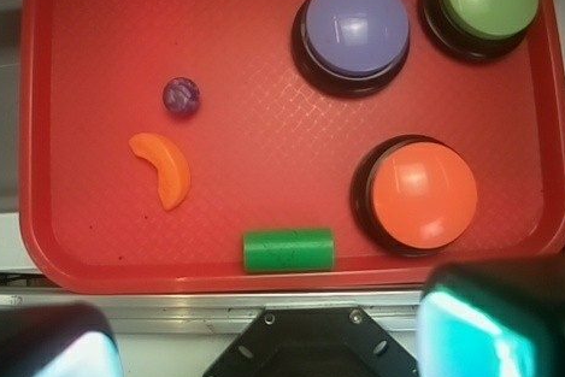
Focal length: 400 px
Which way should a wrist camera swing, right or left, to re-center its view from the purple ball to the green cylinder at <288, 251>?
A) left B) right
B)
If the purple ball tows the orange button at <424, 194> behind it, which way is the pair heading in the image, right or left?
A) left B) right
A)
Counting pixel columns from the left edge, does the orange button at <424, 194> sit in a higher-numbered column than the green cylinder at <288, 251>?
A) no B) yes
B)
